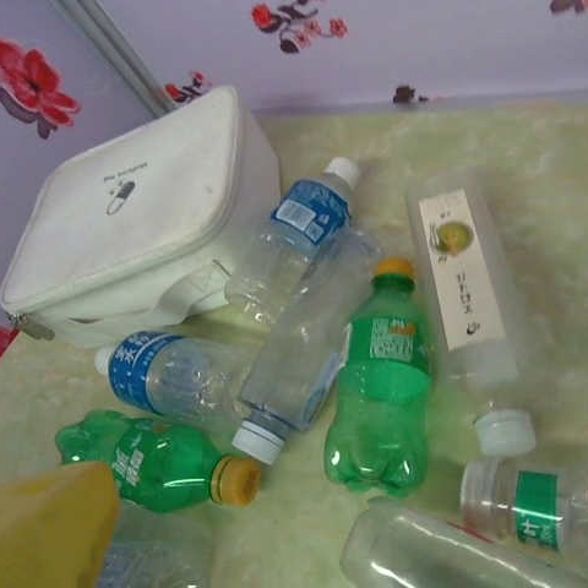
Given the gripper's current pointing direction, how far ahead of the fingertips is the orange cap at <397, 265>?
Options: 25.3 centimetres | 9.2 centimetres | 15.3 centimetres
25.3 centimetres
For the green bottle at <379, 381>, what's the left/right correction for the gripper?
2.0 centimetres to the right
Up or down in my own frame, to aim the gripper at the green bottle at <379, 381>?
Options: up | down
down
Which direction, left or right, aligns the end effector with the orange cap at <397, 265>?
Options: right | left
right
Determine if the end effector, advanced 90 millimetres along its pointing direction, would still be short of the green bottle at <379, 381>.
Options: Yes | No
Yes
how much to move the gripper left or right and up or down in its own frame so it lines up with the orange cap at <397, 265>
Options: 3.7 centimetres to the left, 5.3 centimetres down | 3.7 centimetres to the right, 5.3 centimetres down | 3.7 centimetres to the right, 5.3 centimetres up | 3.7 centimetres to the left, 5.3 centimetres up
3.7 centimetres to the right, 5.3 centimetres down
